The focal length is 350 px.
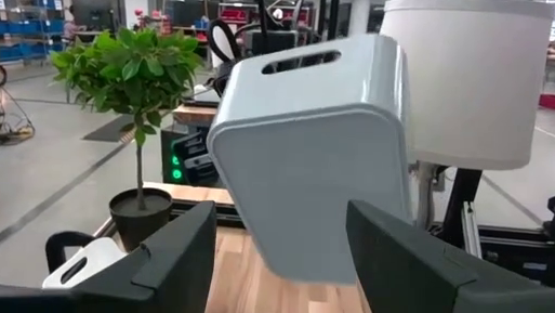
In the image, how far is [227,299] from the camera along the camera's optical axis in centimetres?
59.3

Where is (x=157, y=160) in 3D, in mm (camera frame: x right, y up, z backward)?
(-1172, -42, -3345)

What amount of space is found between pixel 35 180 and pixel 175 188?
2641 millimetres

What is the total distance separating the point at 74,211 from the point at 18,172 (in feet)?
3.316

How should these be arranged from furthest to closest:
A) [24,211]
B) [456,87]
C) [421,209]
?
[24,211] → [421,209] → [456,87]

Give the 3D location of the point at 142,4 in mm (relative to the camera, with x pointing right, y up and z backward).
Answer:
(-2069, 2318, -5206)

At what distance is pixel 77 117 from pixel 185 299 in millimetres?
5349

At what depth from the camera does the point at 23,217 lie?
233.0 centimetres

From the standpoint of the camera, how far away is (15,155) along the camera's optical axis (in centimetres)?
332.1

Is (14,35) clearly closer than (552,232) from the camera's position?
No

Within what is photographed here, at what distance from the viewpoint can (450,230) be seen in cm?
78.7

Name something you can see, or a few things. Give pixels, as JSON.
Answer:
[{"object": "slot handle", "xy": [301, 61]}]

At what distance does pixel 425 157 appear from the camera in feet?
1.582

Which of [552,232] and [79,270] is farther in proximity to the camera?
[552,232]

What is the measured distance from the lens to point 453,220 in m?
0.779

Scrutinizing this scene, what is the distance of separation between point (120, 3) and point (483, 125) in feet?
19.279

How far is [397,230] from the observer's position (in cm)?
8.4

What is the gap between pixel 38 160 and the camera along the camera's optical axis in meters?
3.221
